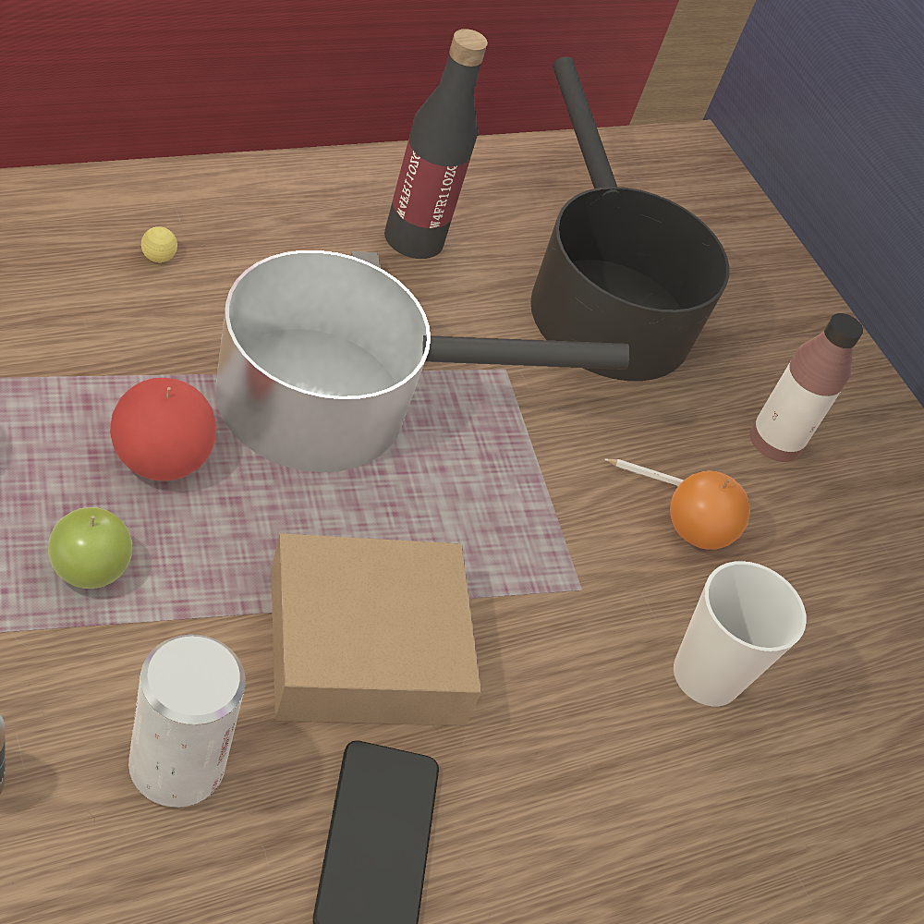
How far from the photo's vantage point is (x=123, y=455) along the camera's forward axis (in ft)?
3.68

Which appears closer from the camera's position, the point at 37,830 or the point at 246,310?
the point at 37,830

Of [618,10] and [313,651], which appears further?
[618,10]

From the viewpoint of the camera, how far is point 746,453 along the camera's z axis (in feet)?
4.40

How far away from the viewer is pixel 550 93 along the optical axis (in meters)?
1.77

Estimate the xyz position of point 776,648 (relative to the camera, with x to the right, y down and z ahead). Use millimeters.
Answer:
(233, 138, 1069)

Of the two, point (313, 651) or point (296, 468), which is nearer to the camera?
point (313, 651)

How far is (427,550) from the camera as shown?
1116 millimetres

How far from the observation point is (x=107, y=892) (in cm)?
93.8

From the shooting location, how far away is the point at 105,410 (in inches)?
46.91

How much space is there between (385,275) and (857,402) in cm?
50.2

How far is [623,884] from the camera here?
1030 millimetres

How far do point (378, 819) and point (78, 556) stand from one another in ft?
0.94

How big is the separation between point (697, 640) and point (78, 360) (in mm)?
563

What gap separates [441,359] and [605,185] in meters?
0.31

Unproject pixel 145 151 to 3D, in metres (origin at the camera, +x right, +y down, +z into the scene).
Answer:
(-0.350, -0.344, 1.598)

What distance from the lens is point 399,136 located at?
5.675ft
